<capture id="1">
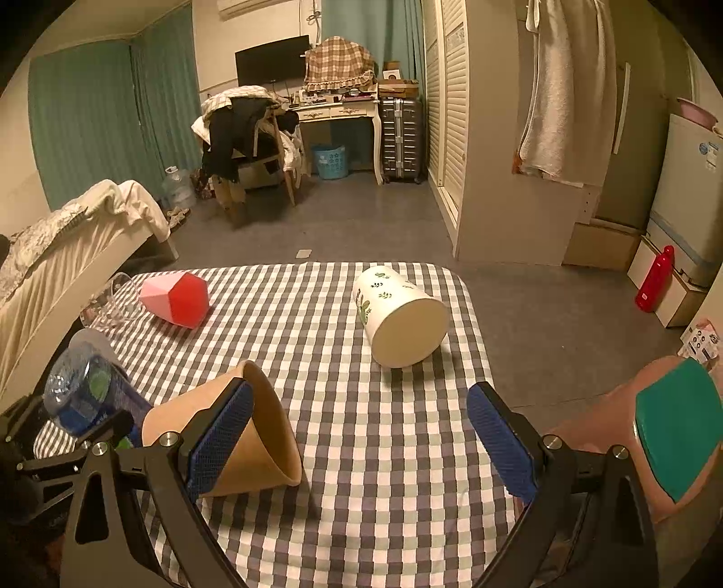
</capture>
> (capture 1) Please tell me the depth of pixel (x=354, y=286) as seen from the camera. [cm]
~27.4 cm
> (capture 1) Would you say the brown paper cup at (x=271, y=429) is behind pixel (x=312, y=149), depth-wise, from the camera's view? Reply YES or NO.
NO
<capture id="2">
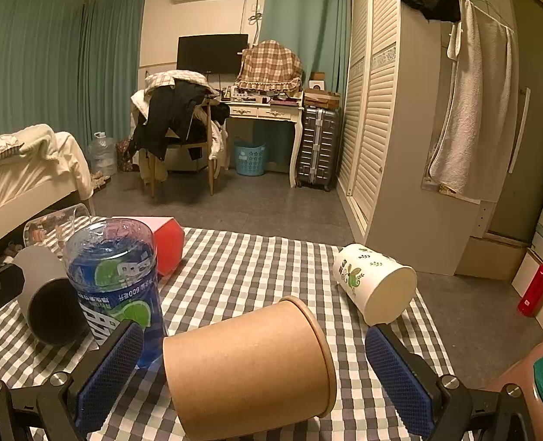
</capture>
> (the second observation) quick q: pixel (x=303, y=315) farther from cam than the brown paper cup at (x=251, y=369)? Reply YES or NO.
YES
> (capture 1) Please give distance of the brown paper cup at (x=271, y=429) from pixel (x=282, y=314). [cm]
~14.4 cm
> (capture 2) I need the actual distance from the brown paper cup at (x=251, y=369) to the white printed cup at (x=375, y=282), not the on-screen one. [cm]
~15.4 cm
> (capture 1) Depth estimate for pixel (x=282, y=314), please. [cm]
~30.6 cm
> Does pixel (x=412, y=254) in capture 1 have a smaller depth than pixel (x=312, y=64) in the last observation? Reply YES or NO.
YES
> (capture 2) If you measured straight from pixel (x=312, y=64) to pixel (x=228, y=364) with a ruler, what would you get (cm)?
~271.0 cm
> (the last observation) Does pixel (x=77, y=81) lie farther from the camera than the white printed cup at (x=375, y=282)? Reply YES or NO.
YES
